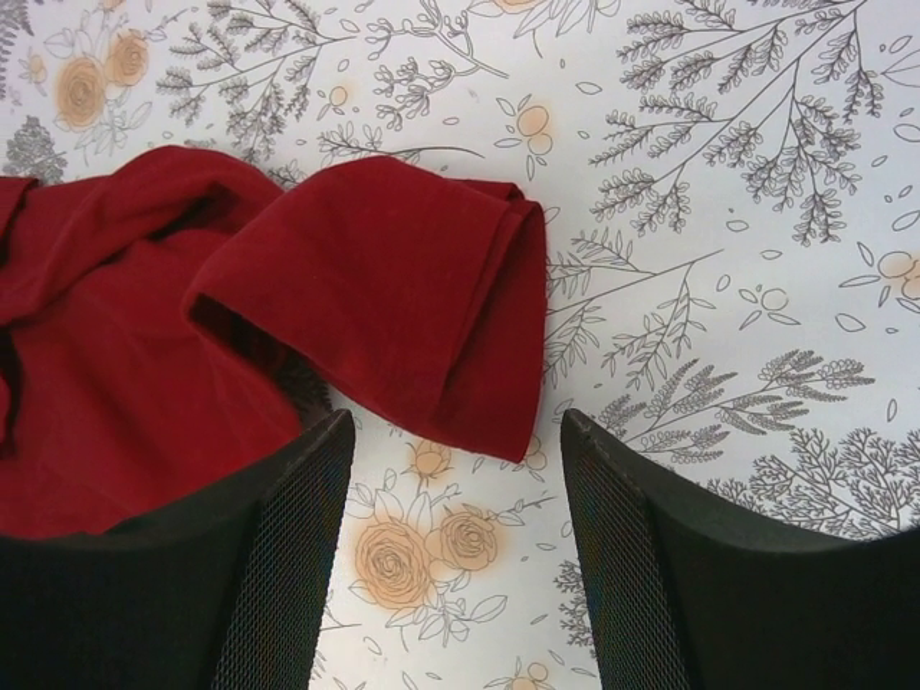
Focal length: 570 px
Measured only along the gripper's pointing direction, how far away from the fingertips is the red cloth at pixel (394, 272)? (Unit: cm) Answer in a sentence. The gripper's remaining advance to be level with the red cloth at pixel (394, 272) is 6.2cm.
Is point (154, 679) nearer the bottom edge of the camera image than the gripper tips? Yes.
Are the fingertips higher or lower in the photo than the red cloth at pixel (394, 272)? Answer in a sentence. In the photo, the fingertips appear lower than the red cloth at pixel (394, 272).
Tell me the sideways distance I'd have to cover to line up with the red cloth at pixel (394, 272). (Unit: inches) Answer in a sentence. Relative to the jaws, the side-to-side position of the red cloth at pixel (394, 272) is 0.8in left.
